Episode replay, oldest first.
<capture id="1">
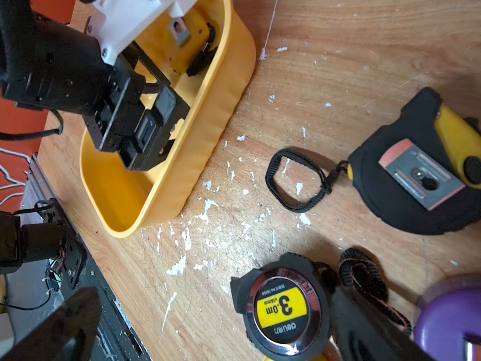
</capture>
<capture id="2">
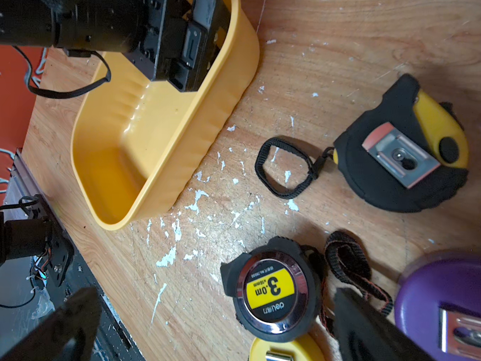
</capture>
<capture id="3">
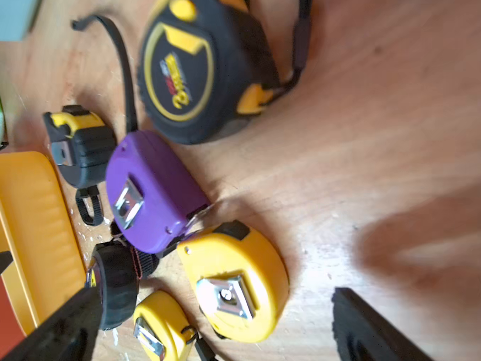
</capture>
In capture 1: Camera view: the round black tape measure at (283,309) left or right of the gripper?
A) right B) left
A
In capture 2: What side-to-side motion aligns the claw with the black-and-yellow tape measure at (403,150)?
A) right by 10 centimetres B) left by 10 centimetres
A
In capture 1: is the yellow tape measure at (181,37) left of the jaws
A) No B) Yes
B
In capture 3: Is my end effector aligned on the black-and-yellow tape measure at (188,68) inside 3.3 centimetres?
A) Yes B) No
B
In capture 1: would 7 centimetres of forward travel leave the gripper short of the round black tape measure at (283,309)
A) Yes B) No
B
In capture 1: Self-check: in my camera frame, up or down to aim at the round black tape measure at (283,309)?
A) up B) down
B
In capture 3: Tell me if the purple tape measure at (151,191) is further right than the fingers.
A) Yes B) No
B
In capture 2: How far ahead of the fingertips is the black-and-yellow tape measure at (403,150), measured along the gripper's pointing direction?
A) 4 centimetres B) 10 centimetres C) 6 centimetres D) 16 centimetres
C
